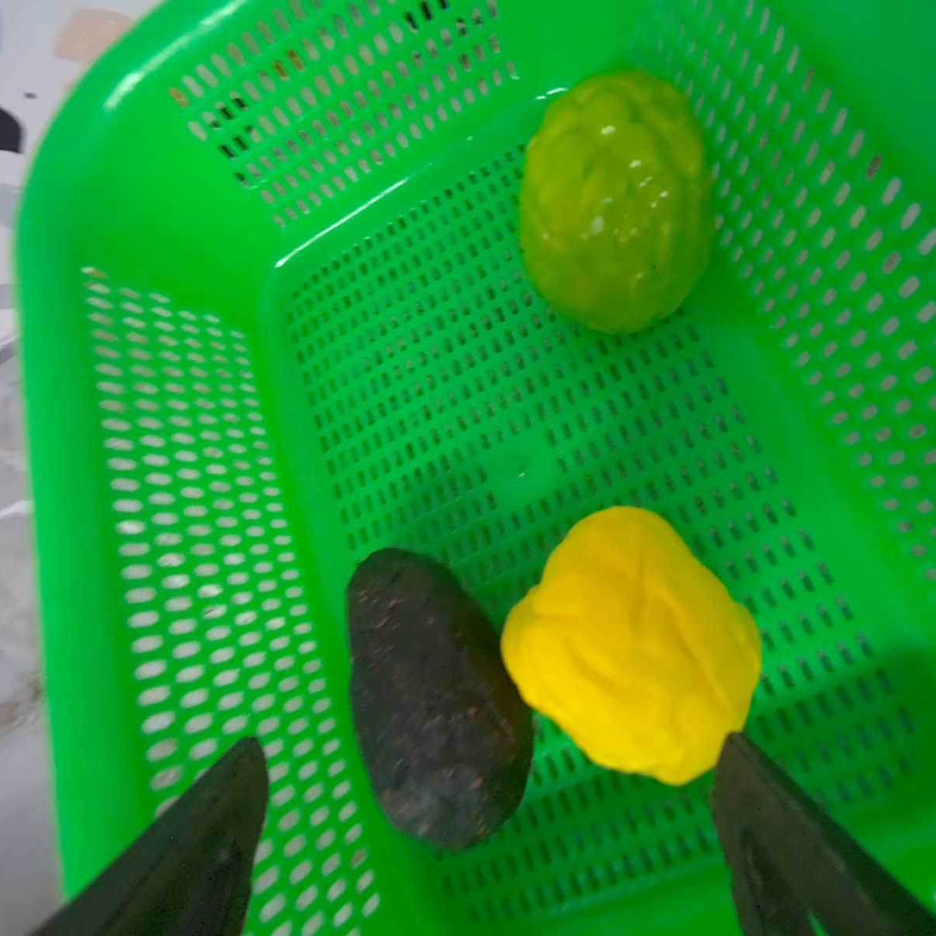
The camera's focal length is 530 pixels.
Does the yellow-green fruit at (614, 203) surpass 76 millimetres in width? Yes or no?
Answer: No.
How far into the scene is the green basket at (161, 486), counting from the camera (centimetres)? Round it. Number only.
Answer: 19
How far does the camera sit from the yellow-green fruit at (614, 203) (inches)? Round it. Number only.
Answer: 6
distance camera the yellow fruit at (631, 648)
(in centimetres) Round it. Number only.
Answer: 13
